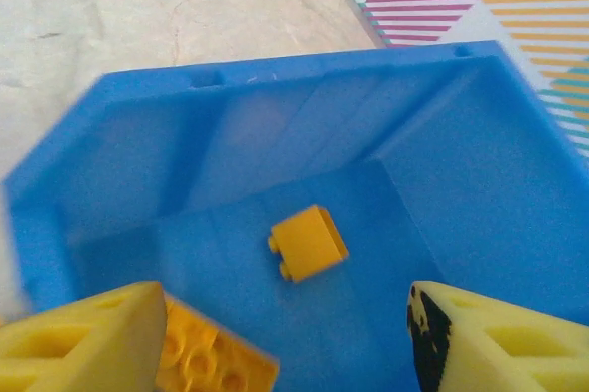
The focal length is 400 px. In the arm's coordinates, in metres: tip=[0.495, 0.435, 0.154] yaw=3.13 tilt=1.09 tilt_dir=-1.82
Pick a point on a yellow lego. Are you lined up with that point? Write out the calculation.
Yellow lego: pixel (308, 242)
Where the gripper would land if lowered vertically: (196, 351)
Gap right in the image ≈ 0.053 m
Gap up in the image ≈ 0.055 m
Image right, in the arm's axes = (cos(yaw), sin(yaw)) = (cos(3.13), sin(3.13)) = (-1.000, 0.012)
Image up, in the arm's axes = (-sin(yaw), cos(yaw)) = (-0.012, -1.000)
Move = gap right · image right + gap up · image up = 0.053 · (-1.000, 0.012) + 0.055 · (-0.012, -1.000) = (-0.054, -0.054) m
New position = tip + move = (0.495, 0.435) + (-0.054, -0.054) = (0.441, 0.381) m
Distance to move = √((-0.054)² + (-0.054)²) = 0.076 m
Lined up (within 0.02 m)? 0.076 ≥ 0.02, so no
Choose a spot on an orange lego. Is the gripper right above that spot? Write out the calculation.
Orange lego: pixel (211, 354)
Where the gripper would land if lowered vertically: (196, 351)
Gap right in the image ≈ 0.006 m
Gap up in the image ≈ -0.001 m
Image right, in the arm's axes = (cos(yaw), sin(yaw)) = (cos(3.13), sin(3.13)) = (-1.000, 0.012)
Image up, in the arm's axes = (-sin(yaw), cos(yaw)) = (-0.012, -1.000)
Move = gap right · image right + gap up · image up = 0.006 · (-1.000, 0.012) + (-0.001) · (-0.012, -1.000) = (-0.006, 0.001) m
New position = tip + move = (0.495, 0.435) + (-0.006, 0.001) = (0.489, 0.436) m
Distance to move = √((-0.006)² + 0.001²) = 0.006 m
Lined up (within 0.02 m)? 0.006 < 0.02, so yes
